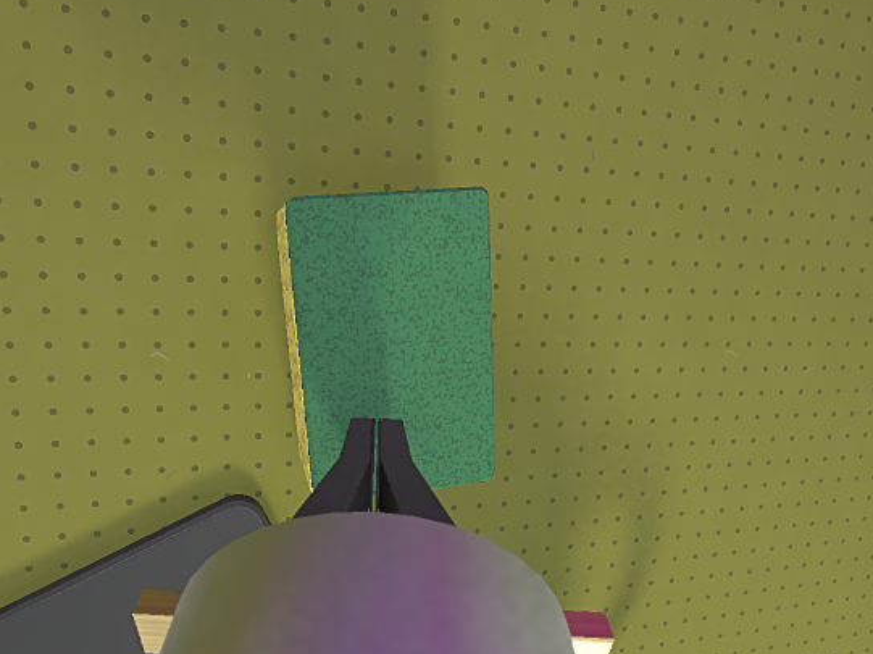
The sponge at column 392, row 325 is located 33 mm from the end effector's fingertips.
Measured at the fingertips, my distance to the surface at column 670, row 420 is 148 mm.
Relative to my fingers, the surface at column 593, row 133 is on my right.
In the gripper frame, the vertical correction needed to align with the surface at column 593, row 133 is 66 mm up.
For the fingertips to be even with the surface at column 593, row 133, the arm must advance 98 mm.
